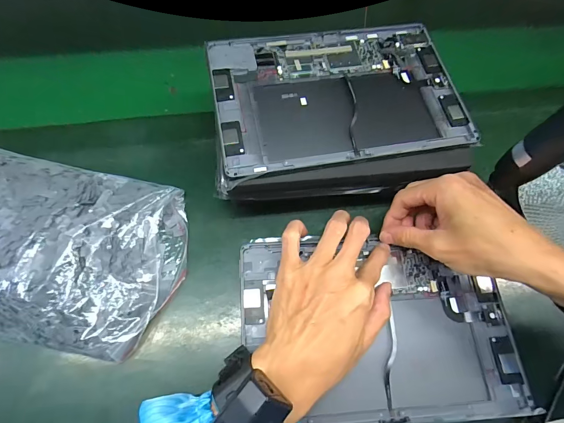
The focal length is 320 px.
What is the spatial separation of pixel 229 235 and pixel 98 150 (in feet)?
0.62

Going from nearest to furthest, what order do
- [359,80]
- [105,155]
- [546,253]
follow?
1. [546,253]
2. [359,80]
3. [105,155]

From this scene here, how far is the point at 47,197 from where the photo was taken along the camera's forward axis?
0.33 m

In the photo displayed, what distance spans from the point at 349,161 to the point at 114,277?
0.837 ft

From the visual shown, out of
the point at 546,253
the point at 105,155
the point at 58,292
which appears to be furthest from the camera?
the point at 105,155

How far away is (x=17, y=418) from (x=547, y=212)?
0.58 metres

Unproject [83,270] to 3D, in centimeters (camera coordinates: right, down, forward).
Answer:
(-19.1, 5.7, 31.4)

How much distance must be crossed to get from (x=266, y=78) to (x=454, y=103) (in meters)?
0.20

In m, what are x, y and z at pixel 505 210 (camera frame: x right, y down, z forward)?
(0.178, -0.001, 0.258)

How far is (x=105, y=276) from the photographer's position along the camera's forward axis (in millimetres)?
320

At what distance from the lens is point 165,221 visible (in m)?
0.36

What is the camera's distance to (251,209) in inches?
14.77

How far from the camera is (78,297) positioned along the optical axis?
0.30 metres

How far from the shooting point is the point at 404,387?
29.2 cm

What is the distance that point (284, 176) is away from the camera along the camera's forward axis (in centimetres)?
30.3

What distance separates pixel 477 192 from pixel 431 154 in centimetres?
6.8

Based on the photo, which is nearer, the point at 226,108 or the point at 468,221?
the point at 468,221

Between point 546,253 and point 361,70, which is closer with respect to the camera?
point 546,253

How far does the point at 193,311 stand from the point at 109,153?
0.21 m

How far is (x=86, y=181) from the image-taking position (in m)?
0.35

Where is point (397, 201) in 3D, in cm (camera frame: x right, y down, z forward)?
(11.3, -1.0, 31.7)

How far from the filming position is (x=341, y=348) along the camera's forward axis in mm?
247

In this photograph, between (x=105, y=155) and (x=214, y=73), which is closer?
(x=214, y=73)
